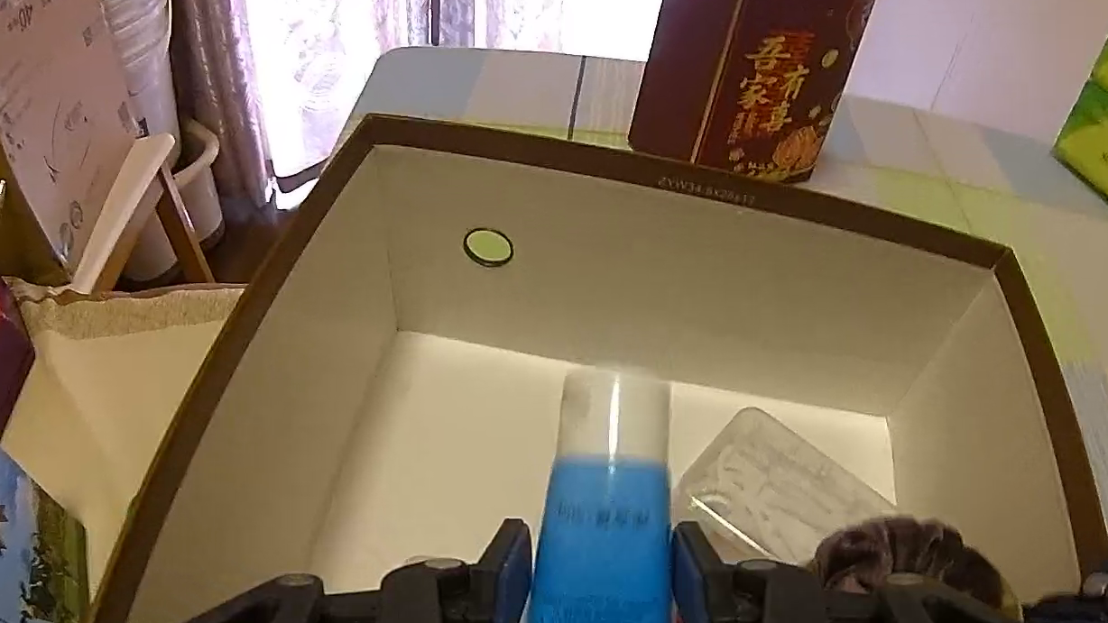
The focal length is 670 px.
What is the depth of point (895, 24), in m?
1.05
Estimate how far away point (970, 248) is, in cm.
22.6
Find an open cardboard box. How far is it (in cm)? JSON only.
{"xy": [791, 265], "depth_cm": 24.5}
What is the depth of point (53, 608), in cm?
37.5
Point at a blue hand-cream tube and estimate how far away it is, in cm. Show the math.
Location: (606, 563)
Edge pixels: (538, 542), (670, 545)
Size in pixels = sqrt((670 - 538)^2 + (545 - 542)^2) = 132 px
Actual size: about 2.8 cm
Depth = focal length * actual size / size in pixels = 670 * 2.8 / 132 = 14.2 cm
